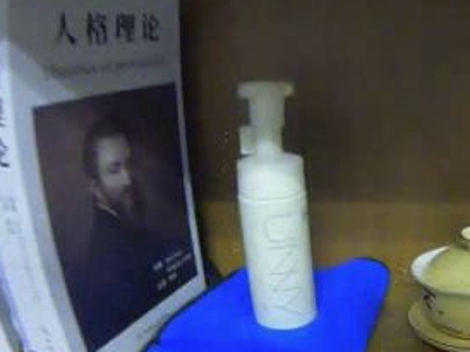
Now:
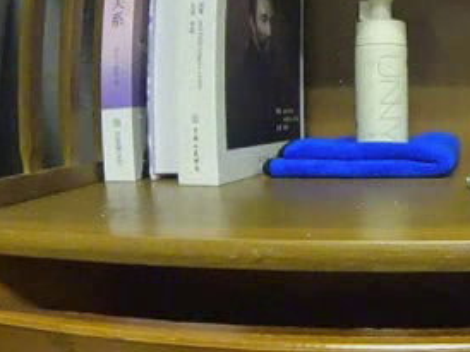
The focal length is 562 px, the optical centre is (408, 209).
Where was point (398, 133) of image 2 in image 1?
[298, 308]
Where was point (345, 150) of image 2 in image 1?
[232, 342]
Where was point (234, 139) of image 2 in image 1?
[96, 340]
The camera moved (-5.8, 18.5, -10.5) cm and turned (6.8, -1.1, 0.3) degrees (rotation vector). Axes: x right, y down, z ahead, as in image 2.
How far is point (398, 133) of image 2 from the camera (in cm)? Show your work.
Match in image 1: (298, 308)
Lens distortion: too large to triangulate
Depth: about 45.5 cm
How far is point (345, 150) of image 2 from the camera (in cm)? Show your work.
Match in image 1: (232, 342)
Lens distortion: too large to triangulate
Depth: about 40.9 cm
